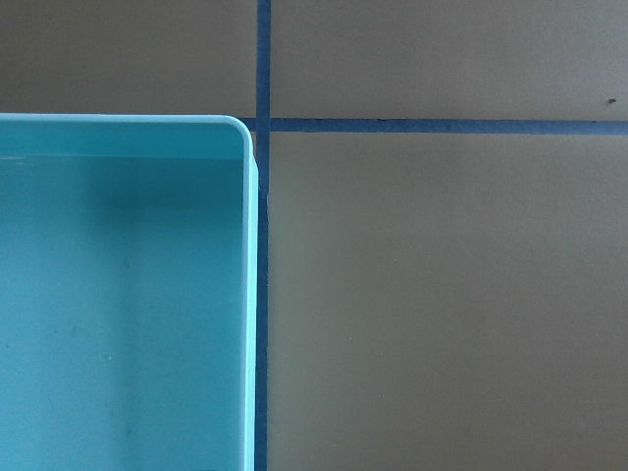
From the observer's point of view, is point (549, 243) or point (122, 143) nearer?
point (122, 143)

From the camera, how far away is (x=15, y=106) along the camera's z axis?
34.3cm

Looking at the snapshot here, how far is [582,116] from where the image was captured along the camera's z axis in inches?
13.66

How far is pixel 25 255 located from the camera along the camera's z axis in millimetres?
344

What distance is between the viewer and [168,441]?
1.146 feet

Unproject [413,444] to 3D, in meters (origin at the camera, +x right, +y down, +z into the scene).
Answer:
(0.077, 0.165, 0.355)

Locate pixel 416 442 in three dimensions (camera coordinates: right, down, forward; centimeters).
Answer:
(7.9, 16.3, 35.5)

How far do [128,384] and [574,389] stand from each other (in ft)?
1.138

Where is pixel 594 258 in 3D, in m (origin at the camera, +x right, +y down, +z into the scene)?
(0.216, 0.019, 0.351)

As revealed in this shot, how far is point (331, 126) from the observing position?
346 mm

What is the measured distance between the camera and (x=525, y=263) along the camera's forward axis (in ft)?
1.152

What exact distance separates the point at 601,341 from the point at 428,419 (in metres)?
0.148

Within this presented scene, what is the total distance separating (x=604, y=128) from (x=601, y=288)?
124 millimetres

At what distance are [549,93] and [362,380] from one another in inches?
10.35

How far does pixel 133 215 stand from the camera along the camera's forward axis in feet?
1.128

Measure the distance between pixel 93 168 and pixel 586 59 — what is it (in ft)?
1.258

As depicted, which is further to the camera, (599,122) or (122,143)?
(599,122)

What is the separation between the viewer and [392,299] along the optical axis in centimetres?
35.1

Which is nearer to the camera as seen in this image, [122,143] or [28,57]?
[122,143]

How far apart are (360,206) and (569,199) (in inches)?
6.35

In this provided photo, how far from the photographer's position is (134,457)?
1.147 feet
